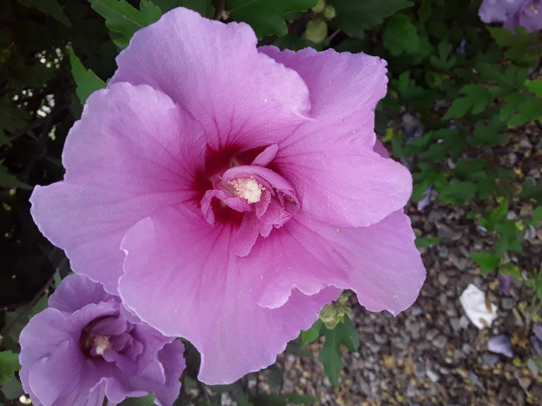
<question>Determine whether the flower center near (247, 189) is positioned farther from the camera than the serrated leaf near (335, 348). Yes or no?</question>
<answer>No</answer>
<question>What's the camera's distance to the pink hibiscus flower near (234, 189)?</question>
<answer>8.5 inches</answer>
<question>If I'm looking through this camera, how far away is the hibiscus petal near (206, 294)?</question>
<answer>8.1 inches</answer>
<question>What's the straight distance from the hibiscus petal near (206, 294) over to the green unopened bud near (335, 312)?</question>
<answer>3.7 inches</answer>
